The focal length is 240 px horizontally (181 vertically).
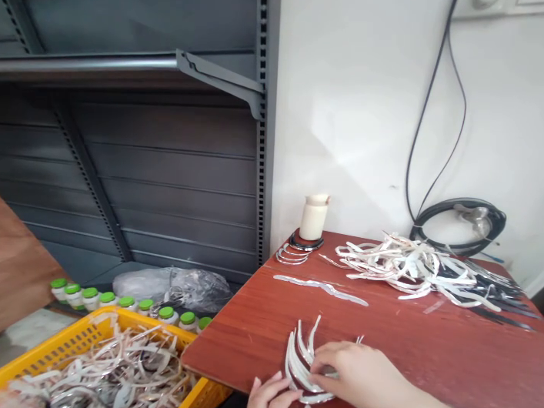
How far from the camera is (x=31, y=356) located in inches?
21.14

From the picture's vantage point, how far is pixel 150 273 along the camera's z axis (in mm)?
976

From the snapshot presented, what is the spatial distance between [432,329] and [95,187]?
3.943ft

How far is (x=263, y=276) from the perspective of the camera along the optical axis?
0.532m

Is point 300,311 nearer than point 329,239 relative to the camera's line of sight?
Yes

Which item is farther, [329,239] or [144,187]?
[144,187]

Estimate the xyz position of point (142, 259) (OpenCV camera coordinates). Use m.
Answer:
(-0.624, 0.364, 1.181)

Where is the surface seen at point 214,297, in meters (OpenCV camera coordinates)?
(-0.226, 0.495, 0.915)

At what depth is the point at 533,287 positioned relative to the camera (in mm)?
562

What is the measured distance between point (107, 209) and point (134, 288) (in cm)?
44.7

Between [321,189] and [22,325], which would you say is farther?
[22,325]

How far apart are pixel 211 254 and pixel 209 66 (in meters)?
0.846

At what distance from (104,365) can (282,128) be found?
927mm

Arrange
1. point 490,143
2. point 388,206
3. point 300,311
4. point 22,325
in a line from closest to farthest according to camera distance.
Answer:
point 300,311 → point 490,143 → point 388,206 → point 22,325

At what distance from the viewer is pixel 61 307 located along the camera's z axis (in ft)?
3.125

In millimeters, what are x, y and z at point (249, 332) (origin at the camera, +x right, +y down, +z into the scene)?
(-38, 291, 381)

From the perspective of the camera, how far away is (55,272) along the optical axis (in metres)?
0.918

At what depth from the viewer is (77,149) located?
0.924 meters

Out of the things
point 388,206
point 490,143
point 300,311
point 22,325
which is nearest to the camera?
point 300,311

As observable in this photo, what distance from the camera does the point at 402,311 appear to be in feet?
1.412

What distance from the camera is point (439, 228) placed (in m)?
0.673

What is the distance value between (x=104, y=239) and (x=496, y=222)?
146.3cm

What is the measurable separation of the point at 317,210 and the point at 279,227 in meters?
0.223
